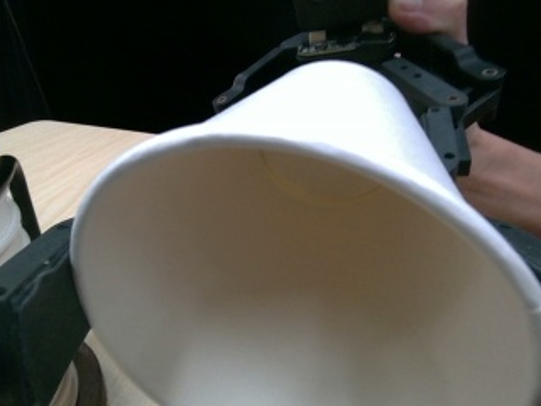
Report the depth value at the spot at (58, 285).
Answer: 0.058 m from the camera.
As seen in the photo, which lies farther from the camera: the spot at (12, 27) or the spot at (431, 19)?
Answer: Probably the spot at (12, 27).
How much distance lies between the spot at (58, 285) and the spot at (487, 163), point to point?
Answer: Straight line: 0.236 m.
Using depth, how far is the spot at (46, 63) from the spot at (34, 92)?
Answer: Best guess: 0.095 m.
